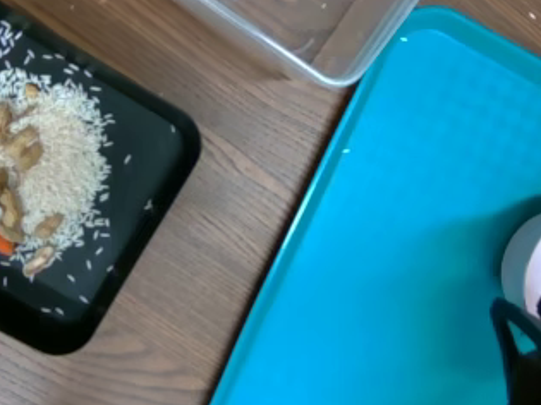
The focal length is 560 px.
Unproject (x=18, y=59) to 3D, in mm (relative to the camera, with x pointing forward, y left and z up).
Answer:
(374, 175, 99)

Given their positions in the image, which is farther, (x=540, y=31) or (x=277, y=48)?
(x=540, y=31)

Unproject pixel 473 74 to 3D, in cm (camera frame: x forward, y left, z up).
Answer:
(44.8, -16.2, 10.3)

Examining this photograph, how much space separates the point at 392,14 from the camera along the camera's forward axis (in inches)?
13.06

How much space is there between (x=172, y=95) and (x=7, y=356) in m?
0.226

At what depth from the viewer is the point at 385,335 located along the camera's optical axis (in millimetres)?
461

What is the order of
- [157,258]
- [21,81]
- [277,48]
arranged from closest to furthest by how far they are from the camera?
1. [277,48]
2. [21,81]
3. [157,258]

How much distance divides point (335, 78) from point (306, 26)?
103 mm

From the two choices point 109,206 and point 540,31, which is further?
point 540,31

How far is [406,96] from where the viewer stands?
43.9 centimetres

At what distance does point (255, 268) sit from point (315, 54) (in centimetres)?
17.0

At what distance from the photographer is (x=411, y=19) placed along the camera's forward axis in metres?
0.427

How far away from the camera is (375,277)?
17.83 inches

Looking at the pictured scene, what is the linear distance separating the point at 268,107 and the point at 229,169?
0.055 metres

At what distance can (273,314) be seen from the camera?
439 millimetres

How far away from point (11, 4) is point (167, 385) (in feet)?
0.987

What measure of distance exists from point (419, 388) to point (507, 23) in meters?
0.308

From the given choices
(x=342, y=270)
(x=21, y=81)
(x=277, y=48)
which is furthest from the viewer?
(x=342, y=270)

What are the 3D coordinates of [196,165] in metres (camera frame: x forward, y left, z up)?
(0.413, 0.055, 0.028)

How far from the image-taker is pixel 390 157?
44.3 centimetres

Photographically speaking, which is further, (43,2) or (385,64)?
(385,64)

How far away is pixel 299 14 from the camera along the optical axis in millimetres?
414

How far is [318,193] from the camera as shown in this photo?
43.1 cm
